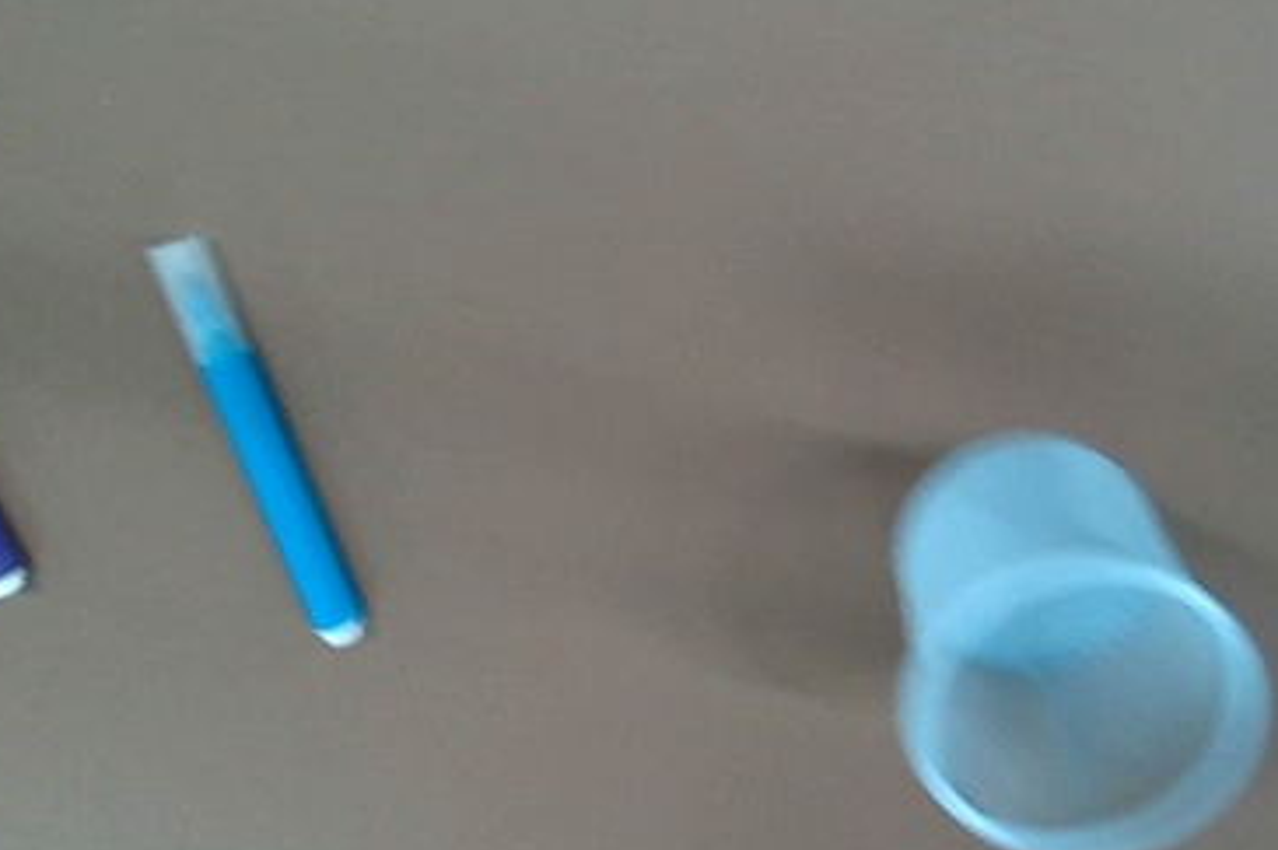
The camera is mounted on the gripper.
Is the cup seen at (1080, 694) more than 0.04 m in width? yes
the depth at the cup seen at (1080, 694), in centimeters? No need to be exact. Approximately 43 cm.
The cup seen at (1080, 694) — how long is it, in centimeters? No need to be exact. Roughly 13 cm.
